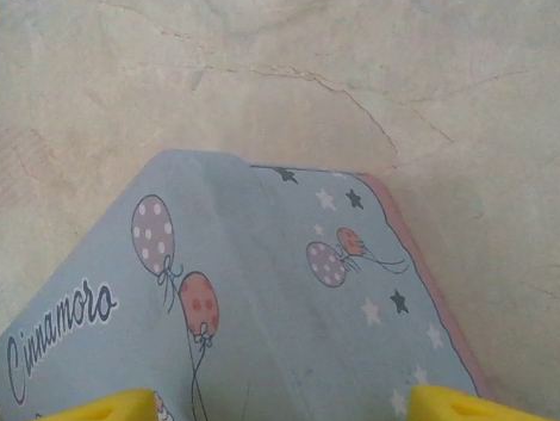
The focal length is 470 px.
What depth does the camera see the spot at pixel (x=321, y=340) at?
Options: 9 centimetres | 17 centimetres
9 centimetres
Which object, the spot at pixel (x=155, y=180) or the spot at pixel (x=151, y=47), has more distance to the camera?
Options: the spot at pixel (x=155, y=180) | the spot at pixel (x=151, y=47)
the spot at pixel (x=151, y=47)
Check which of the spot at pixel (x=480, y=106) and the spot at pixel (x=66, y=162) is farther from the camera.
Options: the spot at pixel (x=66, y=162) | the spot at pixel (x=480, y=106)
the spot at pixel (x=66, y=162)
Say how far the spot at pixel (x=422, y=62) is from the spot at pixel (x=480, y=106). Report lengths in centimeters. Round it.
2 centimetres
